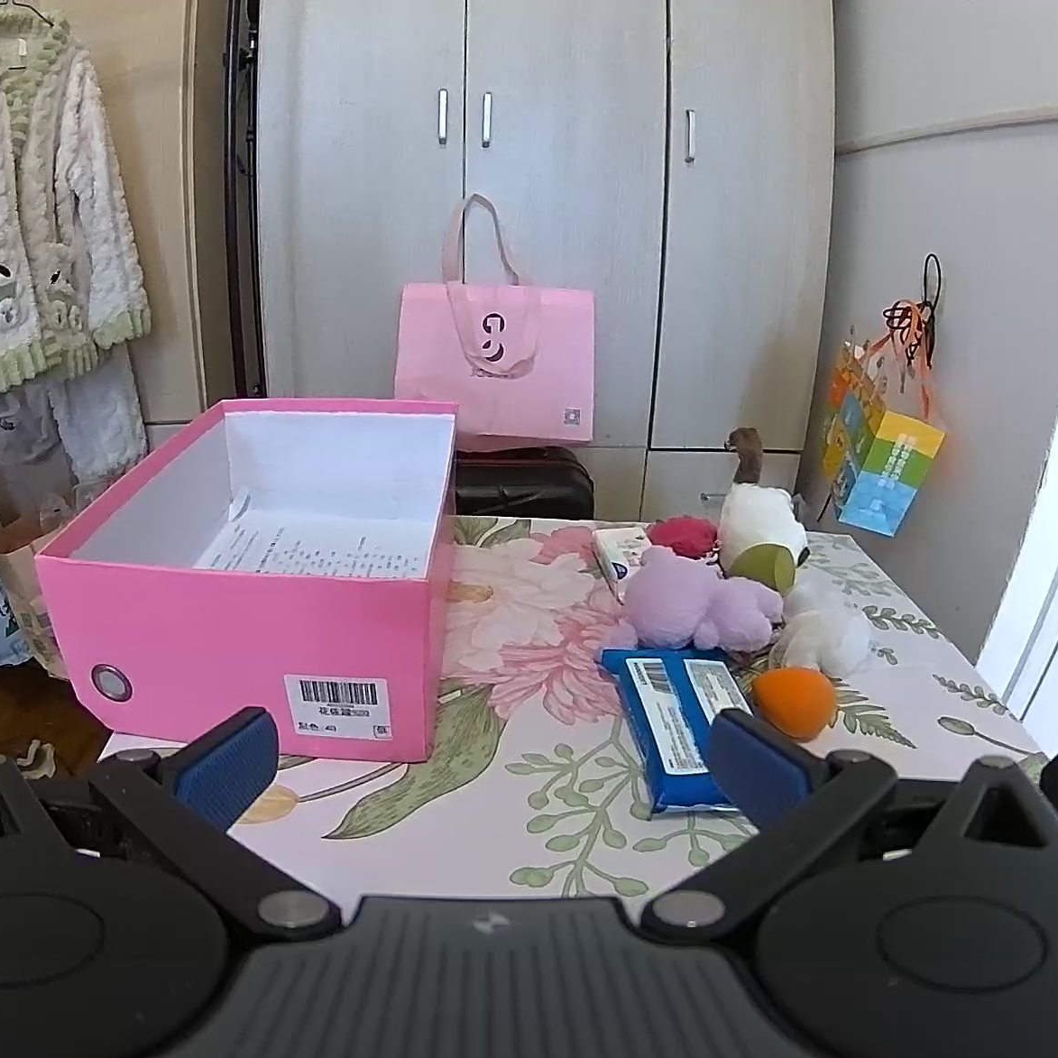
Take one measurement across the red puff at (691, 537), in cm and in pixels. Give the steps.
Actual size ~ 5.7 cm
Edges: (646, 530), (717, 542)
Apparent size = sqrt((717 - 646)**2 + (542 - 530)**2) = 72 px
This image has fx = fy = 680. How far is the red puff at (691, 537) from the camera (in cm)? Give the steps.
Distance = focal length * actual size / apparent size = 680 * 5.7 / 72 = 53.8 cm
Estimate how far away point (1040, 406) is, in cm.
59.2
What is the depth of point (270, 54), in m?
0.86
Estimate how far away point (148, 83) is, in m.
0.93
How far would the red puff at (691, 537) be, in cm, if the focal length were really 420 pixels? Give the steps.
Distance = focal length * actual size / apparent size = 420 * 5.7 / 72 = 33.2 cm
